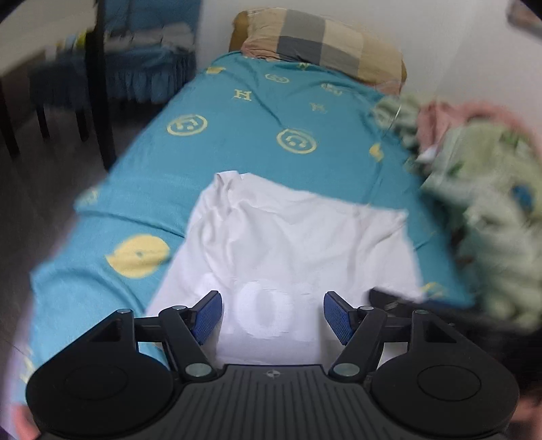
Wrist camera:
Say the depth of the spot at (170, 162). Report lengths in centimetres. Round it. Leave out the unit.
34
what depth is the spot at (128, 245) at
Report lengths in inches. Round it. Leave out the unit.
10
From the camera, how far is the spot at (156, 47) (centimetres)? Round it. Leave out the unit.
65
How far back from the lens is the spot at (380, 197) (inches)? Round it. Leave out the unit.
16
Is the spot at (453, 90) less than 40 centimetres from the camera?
No.
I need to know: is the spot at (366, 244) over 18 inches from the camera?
No.
